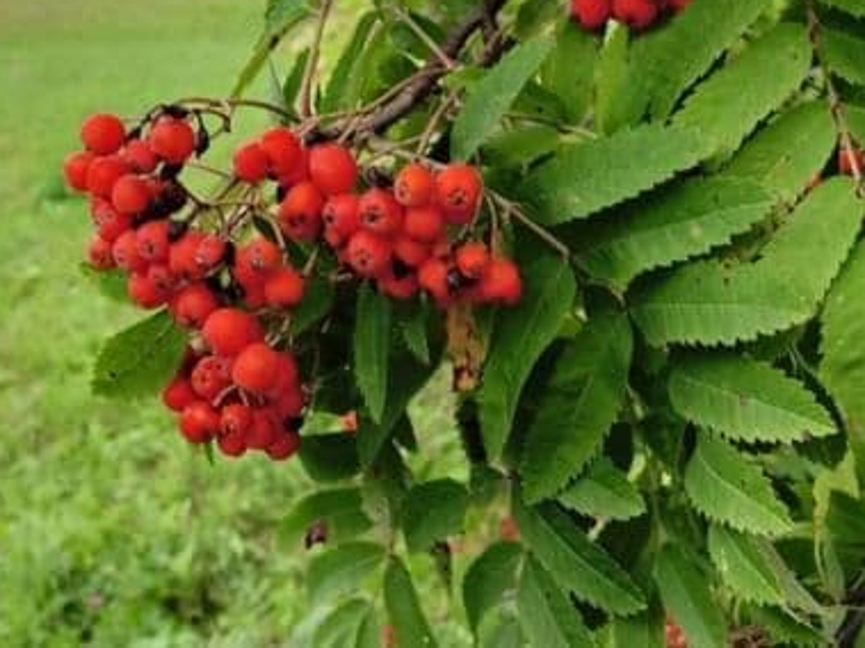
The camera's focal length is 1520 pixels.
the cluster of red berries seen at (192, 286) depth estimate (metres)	0.289
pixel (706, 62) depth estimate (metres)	0.292
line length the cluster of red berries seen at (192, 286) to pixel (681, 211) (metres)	0.093
